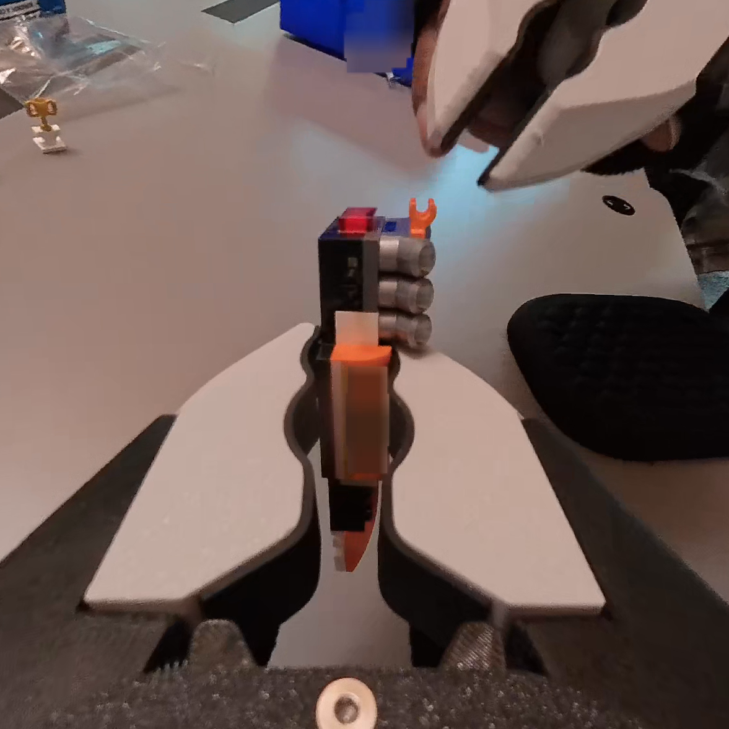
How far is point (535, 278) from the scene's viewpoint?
1.283 ft

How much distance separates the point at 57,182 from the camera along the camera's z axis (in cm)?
33.3

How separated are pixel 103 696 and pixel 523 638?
0.154 ft

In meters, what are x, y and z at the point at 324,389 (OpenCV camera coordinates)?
(-0.010, 0.006, 0.117)

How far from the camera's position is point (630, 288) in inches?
16.21

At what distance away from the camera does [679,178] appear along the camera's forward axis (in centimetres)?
68.1

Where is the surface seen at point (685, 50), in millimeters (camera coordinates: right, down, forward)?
(77, -75, 122)

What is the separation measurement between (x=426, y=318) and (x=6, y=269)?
0.880 ft

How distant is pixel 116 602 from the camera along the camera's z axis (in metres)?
0.061

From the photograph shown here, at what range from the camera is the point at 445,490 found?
79 millimetres

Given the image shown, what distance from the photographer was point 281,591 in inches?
2.77

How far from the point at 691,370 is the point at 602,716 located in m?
0.332

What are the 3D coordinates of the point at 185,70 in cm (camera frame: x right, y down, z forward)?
(-18.1, -29.5, 50.1)

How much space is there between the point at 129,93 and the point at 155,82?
39 millimetres

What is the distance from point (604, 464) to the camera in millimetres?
280

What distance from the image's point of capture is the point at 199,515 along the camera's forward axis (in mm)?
73
